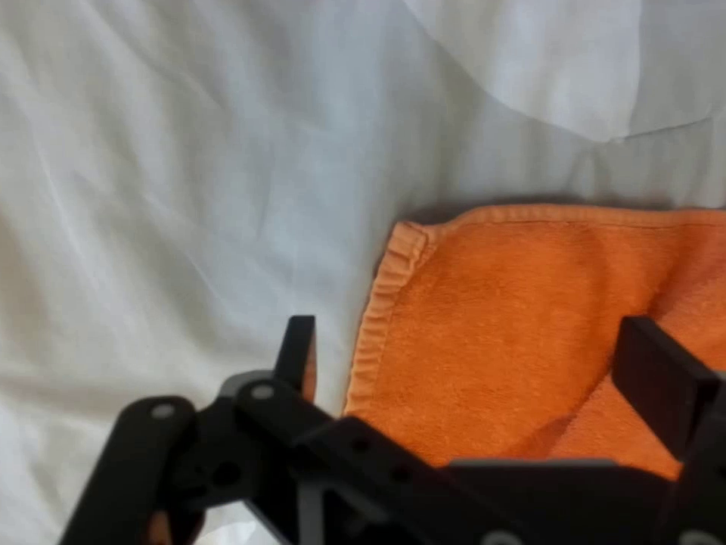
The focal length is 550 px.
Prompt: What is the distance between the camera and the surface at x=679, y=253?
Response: Approx. 26.1 cm

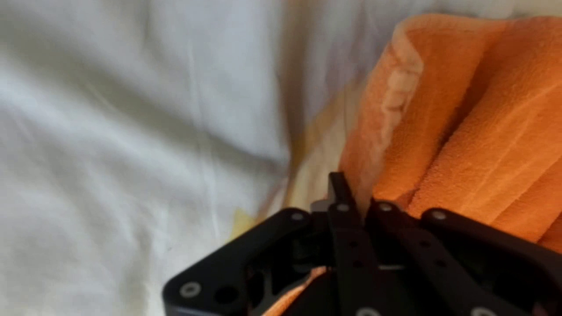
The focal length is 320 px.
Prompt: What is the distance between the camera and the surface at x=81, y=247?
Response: Approx. 13.3 cm

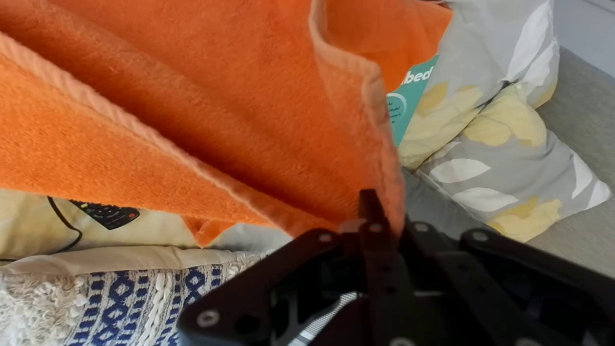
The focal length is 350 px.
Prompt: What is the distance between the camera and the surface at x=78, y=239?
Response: Approx. 53.3 cm

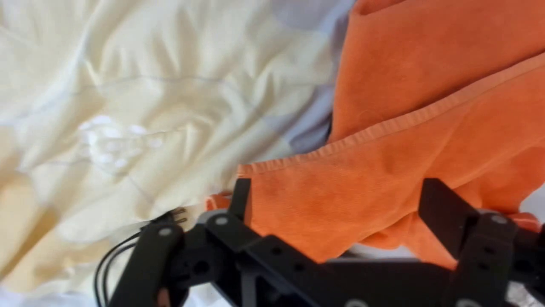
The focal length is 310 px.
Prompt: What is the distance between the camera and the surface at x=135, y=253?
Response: Approx. 9.7 cm

